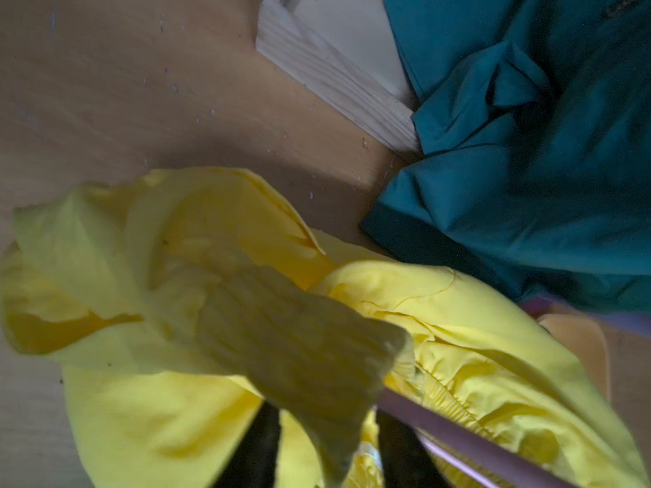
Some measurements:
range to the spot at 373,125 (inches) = 12.7
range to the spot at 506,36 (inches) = 11.4
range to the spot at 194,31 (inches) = 11.0
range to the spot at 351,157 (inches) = 12.9
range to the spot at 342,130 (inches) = 12.9
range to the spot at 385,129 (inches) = 12.6
